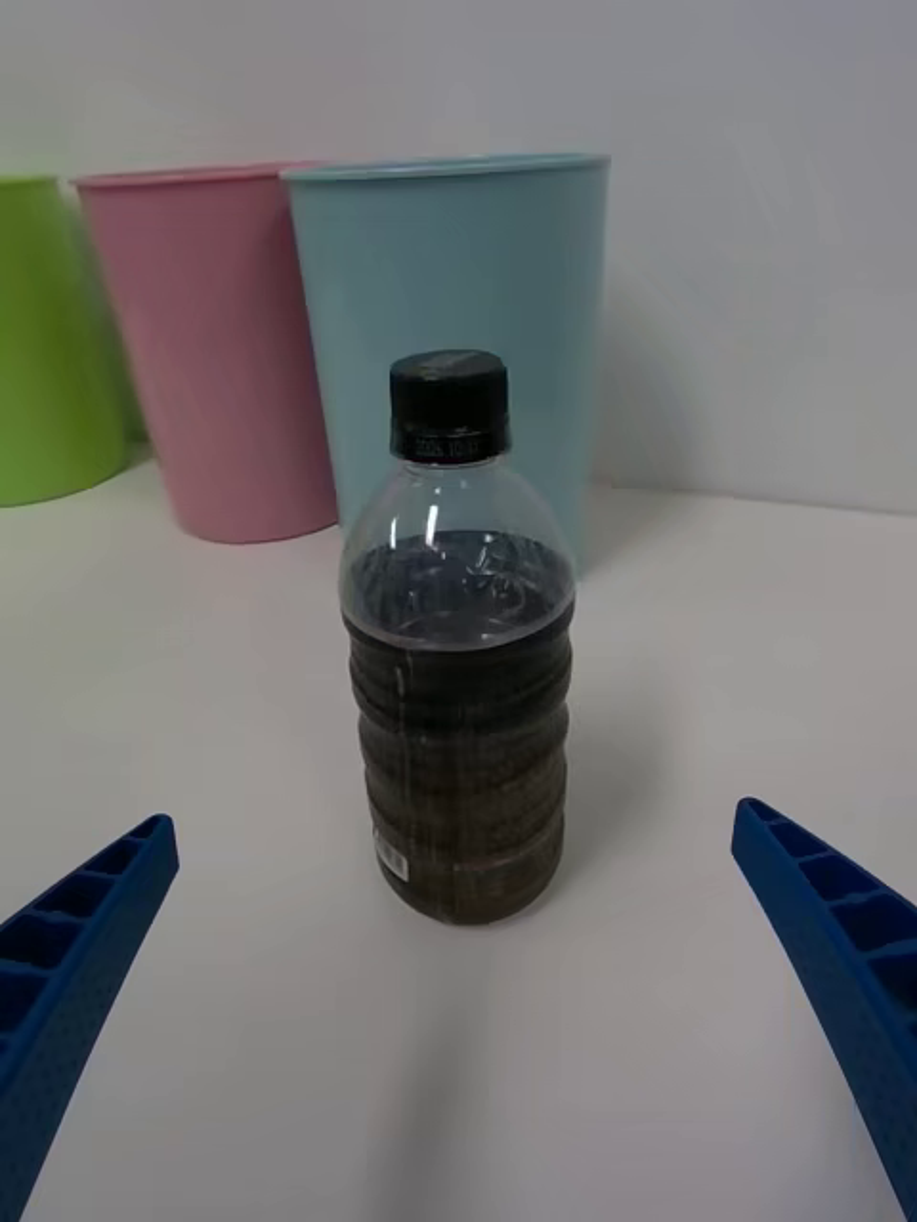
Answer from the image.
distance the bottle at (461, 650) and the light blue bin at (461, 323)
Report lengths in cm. 20.4
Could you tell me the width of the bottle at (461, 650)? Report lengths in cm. 6.2
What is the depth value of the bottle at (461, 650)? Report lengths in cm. 19.6
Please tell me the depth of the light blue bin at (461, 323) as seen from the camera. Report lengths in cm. 34.1
